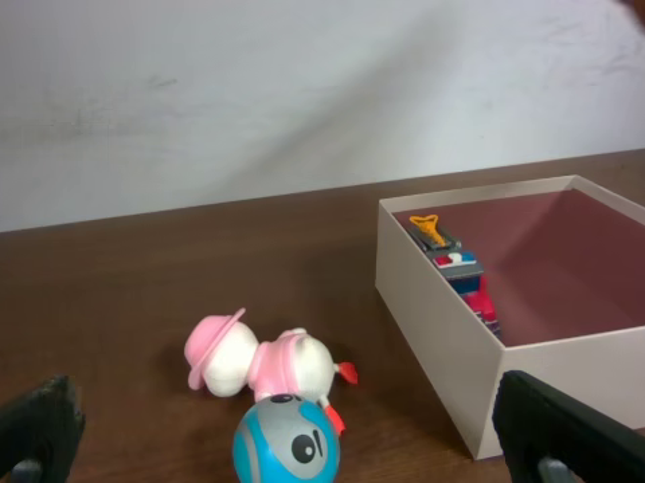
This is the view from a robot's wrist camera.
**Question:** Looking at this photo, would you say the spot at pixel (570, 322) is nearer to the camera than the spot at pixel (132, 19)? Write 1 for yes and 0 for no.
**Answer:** 1

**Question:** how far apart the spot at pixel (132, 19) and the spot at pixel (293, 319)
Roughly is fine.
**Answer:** About 40cm.

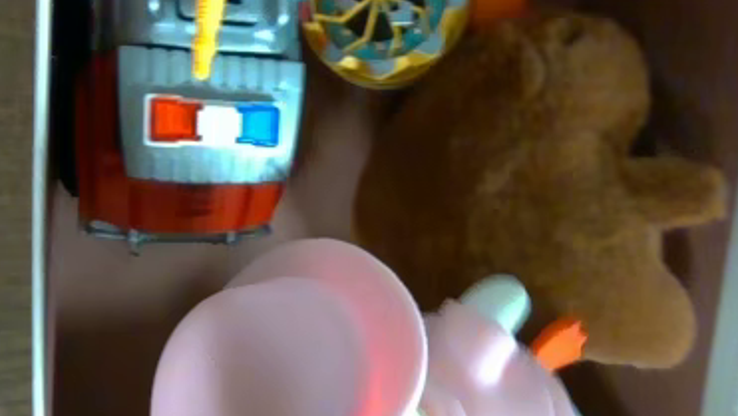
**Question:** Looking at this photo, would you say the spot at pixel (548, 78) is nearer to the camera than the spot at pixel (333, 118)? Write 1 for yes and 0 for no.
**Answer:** 1

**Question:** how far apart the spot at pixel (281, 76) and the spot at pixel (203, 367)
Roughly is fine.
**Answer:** About 8cm.

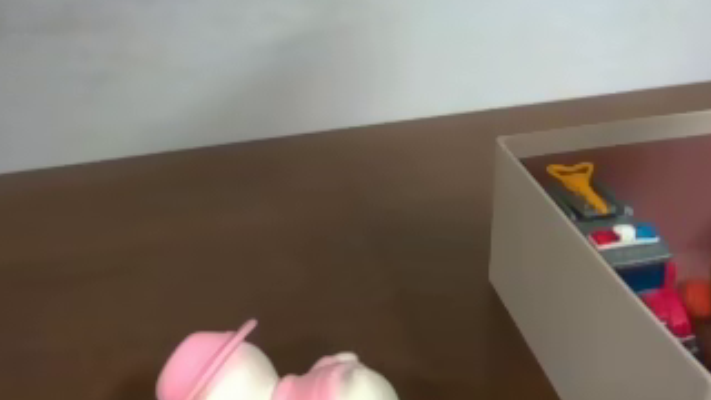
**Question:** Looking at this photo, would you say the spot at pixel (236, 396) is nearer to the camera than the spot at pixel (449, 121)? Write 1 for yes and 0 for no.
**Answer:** 1

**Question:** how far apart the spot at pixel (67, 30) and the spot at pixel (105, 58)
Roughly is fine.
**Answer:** About 4cm.

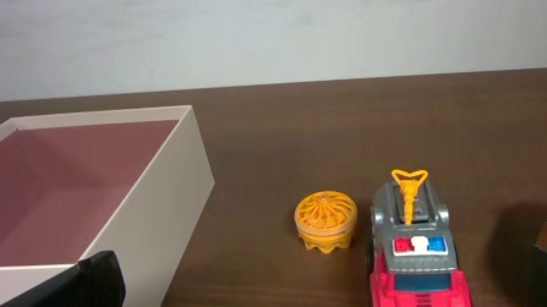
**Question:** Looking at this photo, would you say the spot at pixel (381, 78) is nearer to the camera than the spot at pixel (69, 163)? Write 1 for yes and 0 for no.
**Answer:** 0

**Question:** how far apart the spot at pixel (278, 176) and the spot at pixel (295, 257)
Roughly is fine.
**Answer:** About 12cm.

